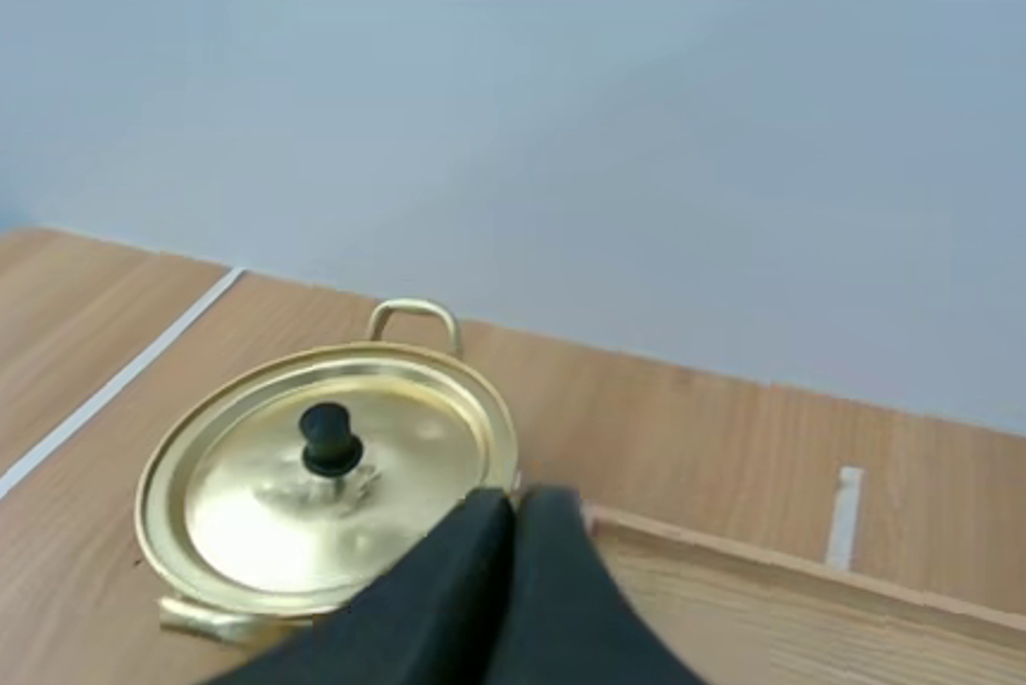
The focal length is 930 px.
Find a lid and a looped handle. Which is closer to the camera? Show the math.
Lid: pixel (301, 478), depth ≈ 41.5 cm
Looped handle: pixel (392, 306), depth ≈ 50.0 cm
Depths: 41.5 < 50.0
Closer: lid
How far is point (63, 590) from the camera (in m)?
0.453
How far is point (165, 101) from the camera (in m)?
0.602
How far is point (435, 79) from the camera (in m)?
0.530
